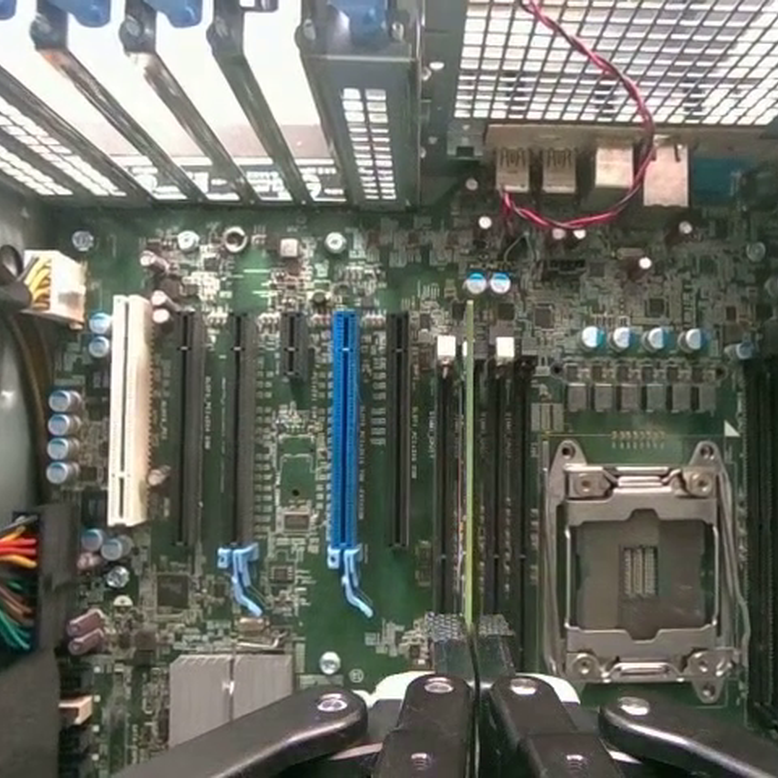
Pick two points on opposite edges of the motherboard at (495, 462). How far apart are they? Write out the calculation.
Actual size: about 27.7 cm
Opposite edges: (57, 495), (750, 443)
Size in the image = sqrt((750 - 57)^2 + (495 - 443)^2) = 695 px
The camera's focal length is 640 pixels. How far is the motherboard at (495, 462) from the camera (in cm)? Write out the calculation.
Distance = focal length * actual size / size in the image = 640 * 27.7 / 695 = 25.5 cm
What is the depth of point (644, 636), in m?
0.249
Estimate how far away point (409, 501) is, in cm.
24.8
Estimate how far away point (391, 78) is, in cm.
15.6
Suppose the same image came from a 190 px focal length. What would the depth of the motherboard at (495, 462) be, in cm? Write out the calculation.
Distance = focal length * actual size / size in the image = 190 * 27.7 / 695 = 7.6 cm
